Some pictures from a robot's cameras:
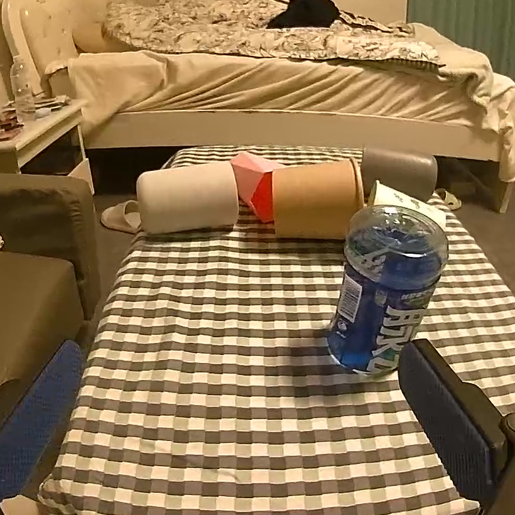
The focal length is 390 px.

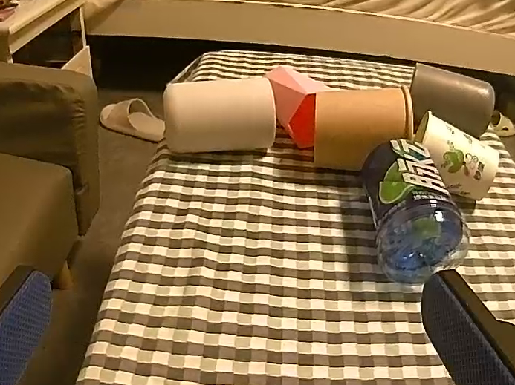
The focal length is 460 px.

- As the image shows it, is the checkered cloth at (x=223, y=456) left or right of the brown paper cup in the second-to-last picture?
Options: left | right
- left
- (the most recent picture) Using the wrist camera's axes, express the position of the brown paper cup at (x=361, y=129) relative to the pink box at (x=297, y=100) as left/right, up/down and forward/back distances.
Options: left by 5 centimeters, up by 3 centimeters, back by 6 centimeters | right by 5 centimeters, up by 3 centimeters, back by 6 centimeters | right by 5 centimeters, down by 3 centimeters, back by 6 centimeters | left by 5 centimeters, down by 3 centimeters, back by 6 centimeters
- right by 5 centimeters, down by 3 centimeters, back by 6 centimeters
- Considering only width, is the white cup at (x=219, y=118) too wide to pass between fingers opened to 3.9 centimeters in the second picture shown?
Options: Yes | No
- Yes
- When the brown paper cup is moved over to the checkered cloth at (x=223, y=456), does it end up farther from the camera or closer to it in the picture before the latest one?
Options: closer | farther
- closer
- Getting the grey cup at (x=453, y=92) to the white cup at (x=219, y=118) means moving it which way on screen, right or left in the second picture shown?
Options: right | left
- left
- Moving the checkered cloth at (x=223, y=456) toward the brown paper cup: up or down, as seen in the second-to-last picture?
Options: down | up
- up
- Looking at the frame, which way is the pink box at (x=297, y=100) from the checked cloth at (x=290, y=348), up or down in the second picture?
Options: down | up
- up
